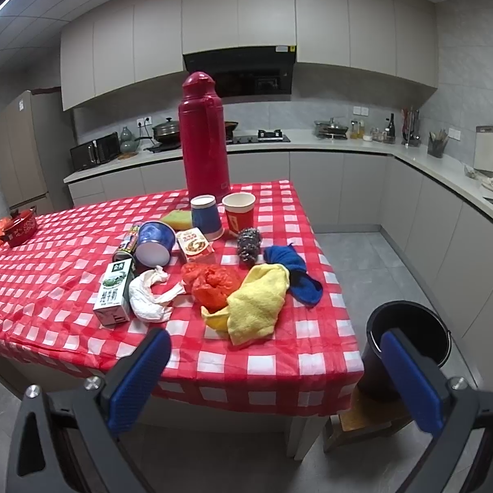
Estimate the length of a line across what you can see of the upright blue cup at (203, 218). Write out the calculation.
Real span ≈ 6.0 cm
Opposite edges: (192, 221), (219, 215)
Span in the image = √((219 − 192)² + (221 − 215)²) = 28 px
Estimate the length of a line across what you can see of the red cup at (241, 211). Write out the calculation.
Real span ≈ 5.8 cm
Opposite edges: (226, 216), (253, 209)
Span in the image = √((253 − 226)² + (216 − 209)²) = 28 px
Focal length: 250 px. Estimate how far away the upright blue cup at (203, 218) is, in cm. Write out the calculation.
Depth = focal length × real span / span in the image = 250 × 6.0 / 28 = 53.6 cm
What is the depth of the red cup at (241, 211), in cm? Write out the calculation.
Depth = focal length × real span / span in the image = 250 × 5.8 / 28 = 51.8 cm
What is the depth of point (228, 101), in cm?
192.3
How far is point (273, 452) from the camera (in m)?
0.819
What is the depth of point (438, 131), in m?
1.704
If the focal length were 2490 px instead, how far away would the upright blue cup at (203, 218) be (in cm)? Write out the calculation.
Depth = focal length × real span / span in the image = 2490 × 6.0 / 28 = 533.6 cm
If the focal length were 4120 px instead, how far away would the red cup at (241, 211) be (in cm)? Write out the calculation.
Depth = focal length × real span / span in the image = 4120 × 5.8 / 28 = 853.4 cm
